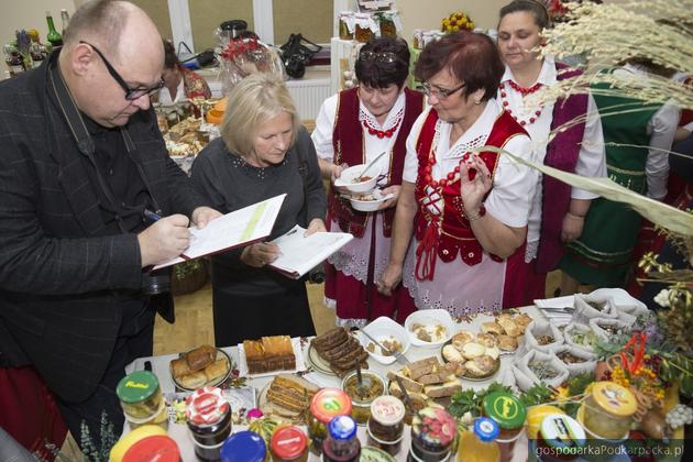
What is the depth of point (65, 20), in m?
3.504
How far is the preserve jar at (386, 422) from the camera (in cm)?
105.8
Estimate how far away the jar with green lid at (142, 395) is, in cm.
109.9
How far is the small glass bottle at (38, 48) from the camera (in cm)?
372.3
